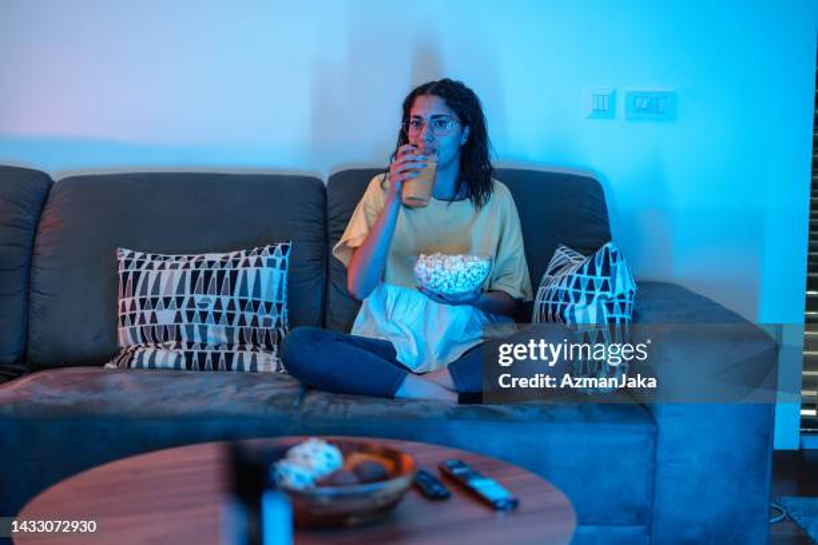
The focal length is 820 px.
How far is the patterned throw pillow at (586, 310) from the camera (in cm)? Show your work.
Opposite edges: (608, 241), (607, 394)
Real size ≈ 33.9 cm
Apparent size = sqrt((608 - 607)^2 + (394 - 241)^2) = 153 px
Depth = focal length * real size / apparent size = 820 * 33.9 / 153 = 181.7 cm
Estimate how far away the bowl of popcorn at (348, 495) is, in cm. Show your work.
Opposite edges: (278, 484), (412, 484)
Real size ≈ 15.9 cm
Apparent size = 412 - 278 = 134 px
Depth = focal length * real size / apparent size = 820 * 15.9 / 134 = 97.3 cm
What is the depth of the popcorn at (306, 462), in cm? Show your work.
Opposite edges: (275, 484), (336, 446)
Real size ≈ 8.8 cm
Apparent size = sqrt((336 - 275)^2 + (484 - 446)^2) = 72 px
Depth = focal length * real size / apparent size = 820 * 8.8 / 72 = 100.2 cm
